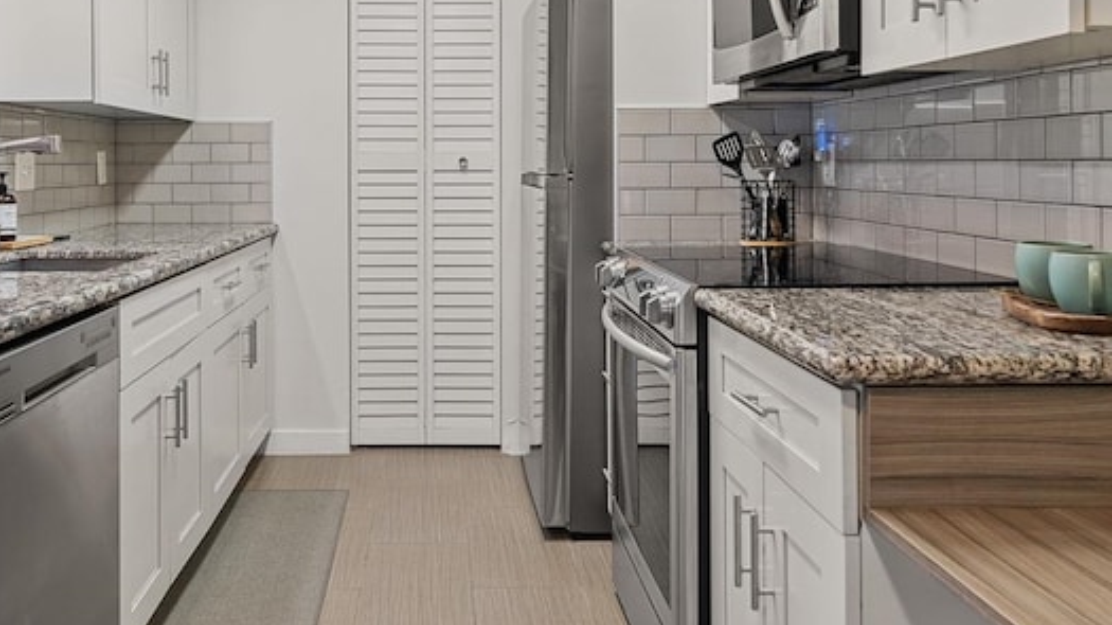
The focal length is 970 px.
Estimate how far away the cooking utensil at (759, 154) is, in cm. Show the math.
Opposite edges: (754, 129), (764, 179)
True span: about 15.7 cm
Span in pixels = sqrt((764 - 754)^2 + (179 - 129)^2) = 51 px
Distance = focal length * true span / span in pixels = 970 * 15.7 / 51 = 298.6 cm
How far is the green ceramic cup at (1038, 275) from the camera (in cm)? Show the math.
Opposite edges: (1013, 250), (1091, 250)
True span: about 11.7 cm
Span in pixels = 1091 - 1013 = 78 px
Distance = focal length * true span / span in pixels = 970 * 11.7 / 78 = 145.5 cm
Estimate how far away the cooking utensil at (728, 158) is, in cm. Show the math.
Opposite edges: (733, 130), (733, 176)
True span: about 14.3 cm
Span in pixels = 176 - 130 = 46 px
Distance = focal length * true span / span in pixels = 970 * 14.3 / 46 = 301.5 cm
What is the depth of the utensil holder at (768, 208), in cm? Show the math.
Opposite edges: (768, 180), (768, 244)
True span: about 18.9 cm
Span in pixels = 244 - 180 = 64 px
Distance = focal length * true span / span in pixels = 970 * 18.9 / 64 = 286.5 cm
